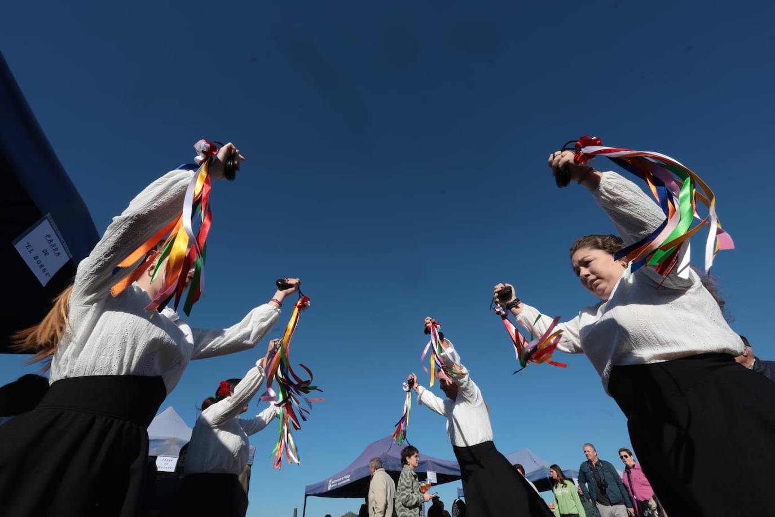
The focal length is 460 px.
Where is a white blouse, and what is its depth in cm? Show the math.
Location: (126, 312)
Opposite edges: (133, 374), (155, 180)
Apparent span = sqrt((155 - 133)^2 + (374 - 180)^2) = 195 px
Real span ≈ 50.5 cm
Distance = focal length * real span / apparent span = 460 * 50.5 / 195 = 119.1 cm
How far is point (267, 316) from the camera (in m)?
1.673
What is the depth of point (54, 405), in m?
1.074
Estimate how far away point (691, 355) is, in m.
1.165
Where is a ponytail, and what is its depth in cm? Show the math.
Location: (45, 331)
Opposite edges: (29, 361), (72, 284)
Apparent span = sqrt((72 - 29)^2 + (361 - 284)^2) = 88 px
Real span ≈ 23.4 cm
Distance = focal length * real span / apparent span = 460 * 23.4 / 88 = 122.3 cm
